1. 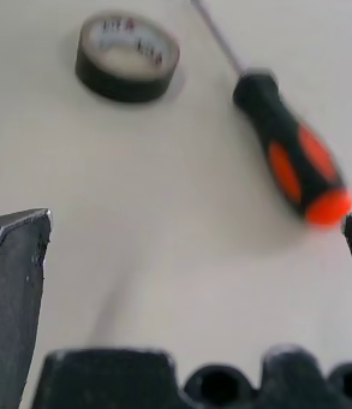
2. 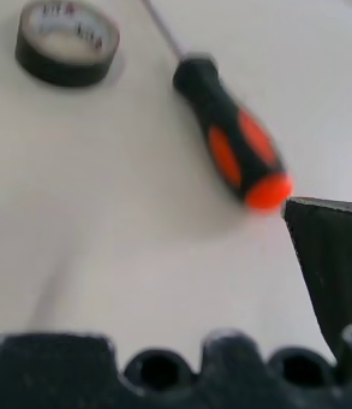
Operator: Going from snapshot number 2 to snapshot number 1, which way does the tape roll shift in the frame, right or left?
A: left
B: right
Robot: B: right
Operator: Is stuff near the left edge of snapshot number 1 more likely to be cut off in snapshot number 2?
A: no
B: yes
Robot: B: yes
